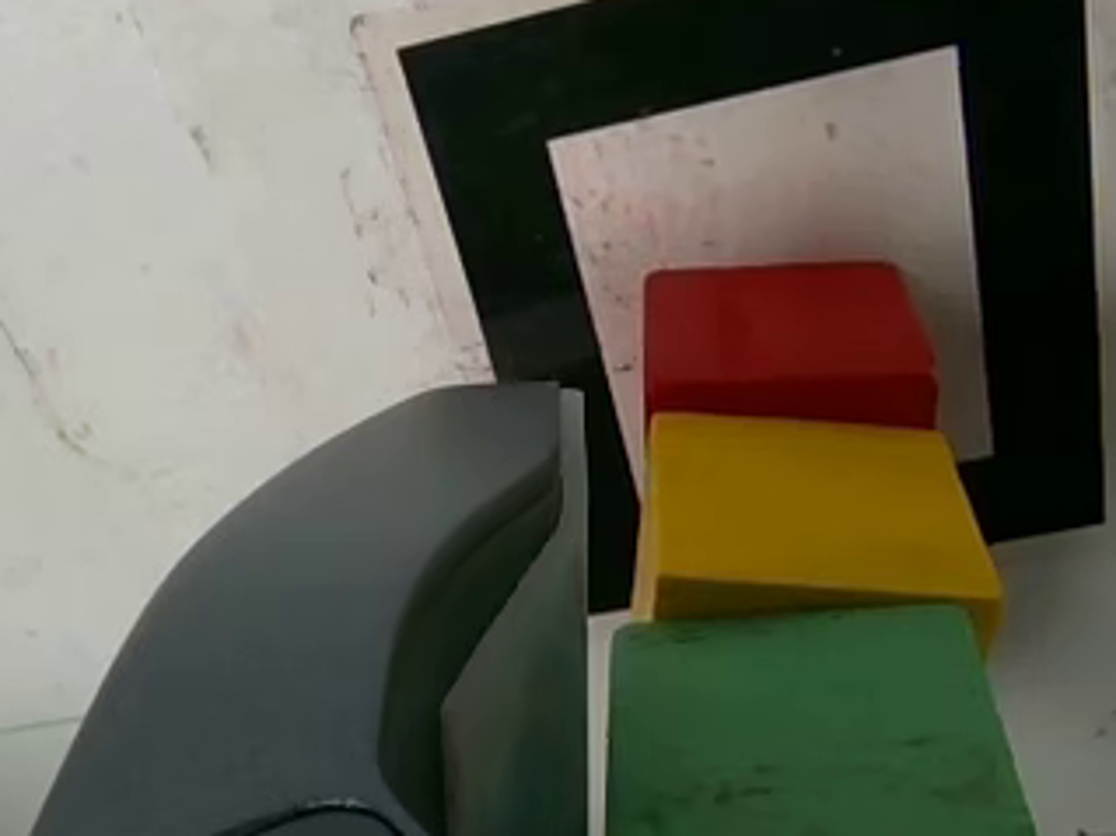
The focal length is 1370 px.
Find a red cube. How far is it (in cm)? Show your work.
Position in the image: (806, 341)
Edge pixels: (645, 346), (932, 346)
Apparent size = 932 - 645 = 287 px
Actual size: about 4.0 cm
Distance = focal length * actual size / apparent size = 1370 * 4.0 / 287 = 19.1 cm
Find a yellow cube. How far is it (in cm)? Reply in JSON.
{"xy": [774, 515], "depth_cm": 16.2}
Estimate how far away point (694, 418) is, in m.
0.19
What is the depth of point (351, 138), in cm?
20.9
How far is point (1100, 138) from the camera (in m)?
0.20
